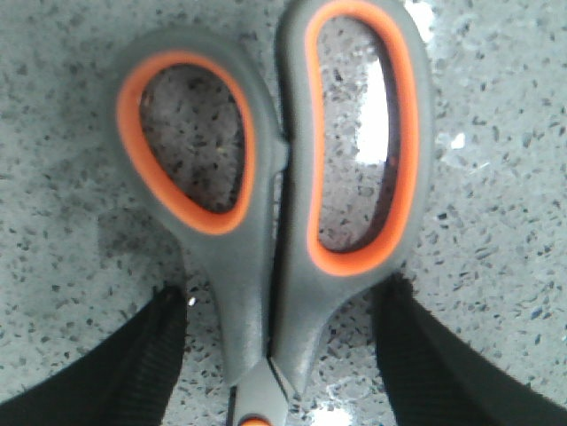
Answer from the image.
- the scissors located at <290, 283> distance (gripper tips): 1.1 cm
